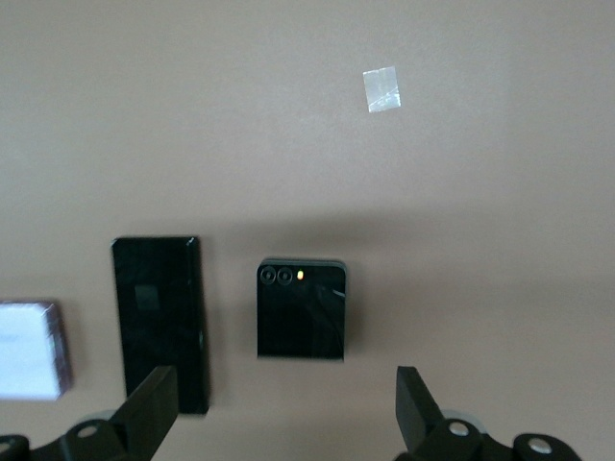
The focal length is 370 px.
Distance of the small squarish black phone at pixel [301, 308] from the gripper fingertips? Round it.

about 13 centimeters

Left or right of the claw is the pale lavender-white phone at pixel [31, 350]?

left

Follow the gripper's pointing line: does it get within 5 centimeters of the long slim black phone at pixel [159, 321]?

nope

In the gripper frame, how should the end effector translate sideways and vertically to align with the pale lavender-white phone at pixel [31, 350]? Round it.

left 23 centimeters, then down 5 centimeters

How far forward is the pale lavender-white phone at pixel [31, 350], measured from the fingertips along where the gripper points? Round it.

about 15 centimeters

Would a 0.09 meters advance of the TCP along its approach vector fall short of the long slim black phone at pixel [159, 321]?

yep

